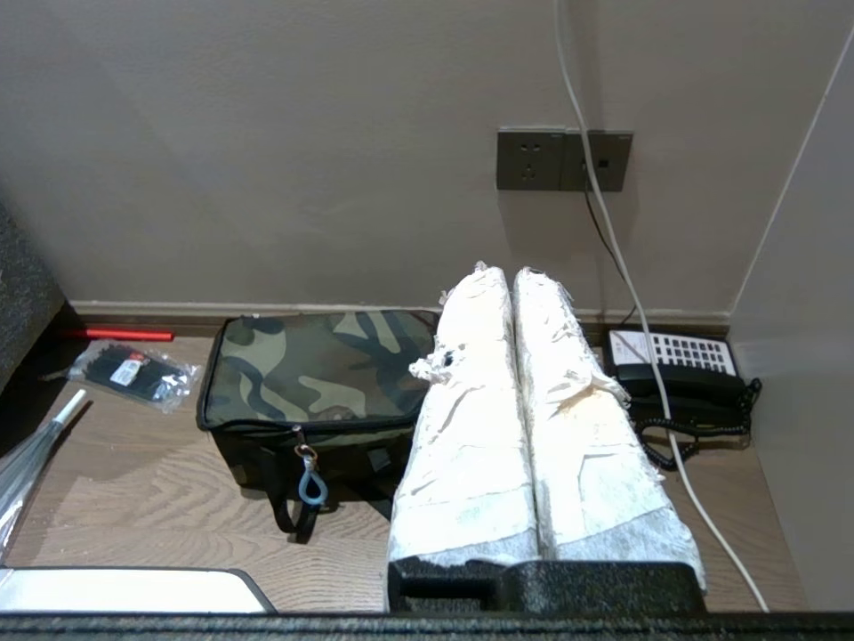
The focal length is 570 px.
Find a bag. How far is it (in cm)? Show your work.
Location: (309, 406)
Edges: (293, 532), (324, 314)
Span in the image = √((324 - 293)² + (532 - 314)²) = 220 px
True span ≈ 30.8 cm
Distance = focal length · true span / span in the image = 570 · 30.8 / 220 = 79.8 cm
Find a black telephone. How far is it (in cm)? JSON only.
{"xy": [712, 397], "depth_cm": 89.8}
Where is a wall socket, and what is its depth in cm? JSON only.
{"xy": [538, 152], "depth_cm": 77.7}
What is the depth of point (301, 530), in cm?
79.9
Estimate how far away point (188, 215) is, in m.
0.880
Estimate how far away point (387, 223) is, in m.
0.877
